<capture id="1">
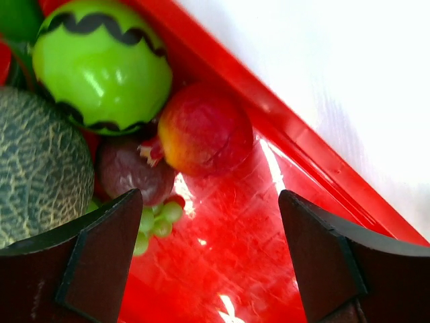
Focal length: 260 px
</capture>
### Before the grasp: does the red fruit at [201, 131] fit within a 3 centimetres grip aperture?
No.

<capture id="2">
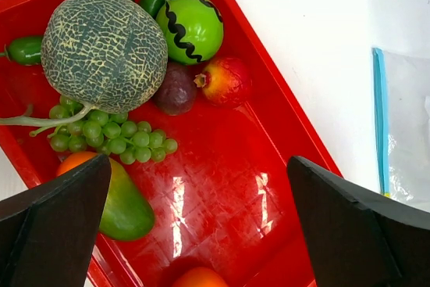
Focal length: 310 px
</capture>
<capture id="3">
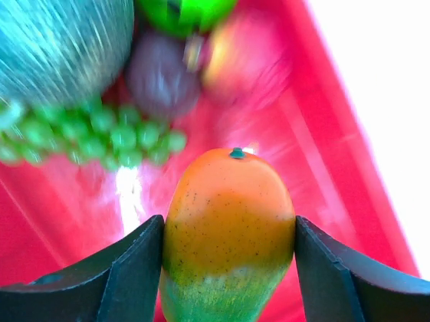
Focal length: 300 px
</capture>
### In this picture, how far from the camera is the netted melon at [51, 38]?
13.7 centimetres.

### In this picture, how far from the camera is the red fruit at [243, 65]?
19.6 centimetres.

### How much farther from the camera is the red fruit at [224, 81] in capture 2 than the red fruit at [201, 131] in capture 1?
19.4 centimetres.

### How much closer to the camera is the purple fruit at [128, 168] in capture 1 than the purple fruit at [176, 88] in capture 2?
16.6 centimetres.

